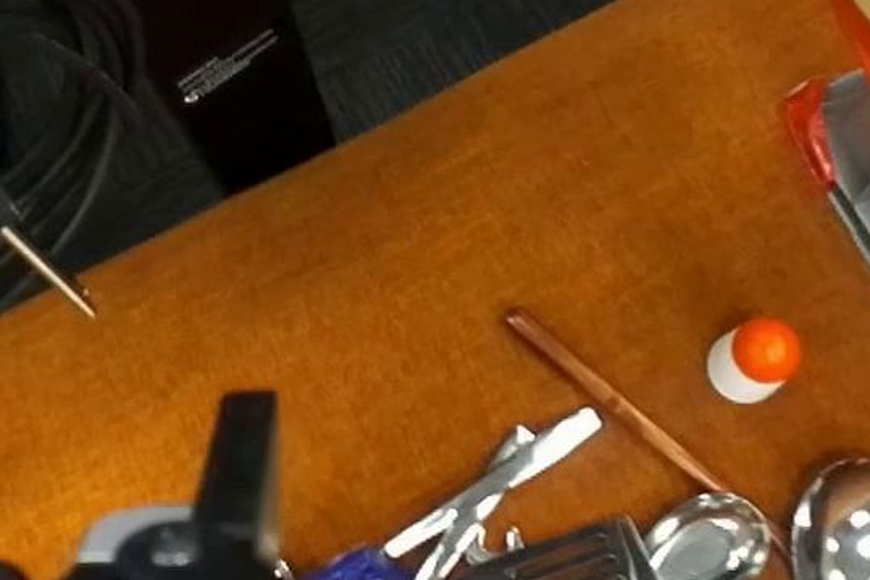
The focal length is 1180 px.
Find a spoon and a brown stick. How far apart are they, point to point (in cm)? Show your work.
Spoon: pixel (864, 567), depth ≈ 51.2 cm
Brown stick: pixel (620, 411), depth ≈ 54.7 cm
Offset across the image ≈ 11.7 cm
Depth offset = 54.7 - 51.2 = 3.5 cm
Total distance = √(offset across the image² + depth offset²) = √(11.7² + 3.5²) = 12.2 cm
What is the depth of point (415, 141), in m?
0.623
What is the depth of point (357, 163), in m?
0.627
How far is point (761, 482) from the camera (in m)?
0.543
